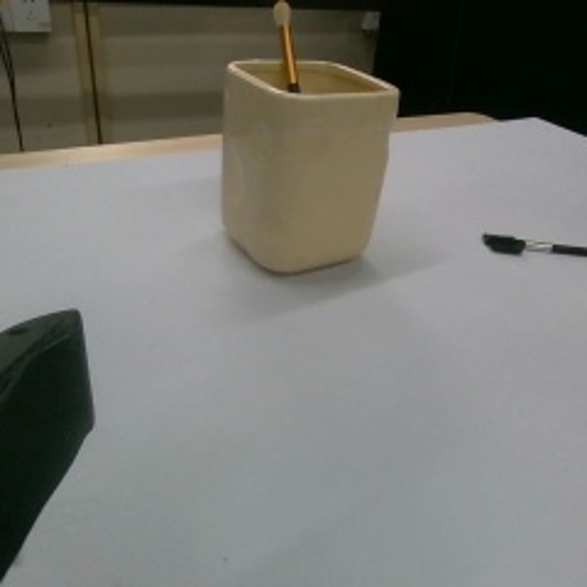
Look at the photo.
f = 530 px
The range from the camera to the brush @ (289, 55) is 323 millimeters.
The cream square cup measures 97 millimeters across.
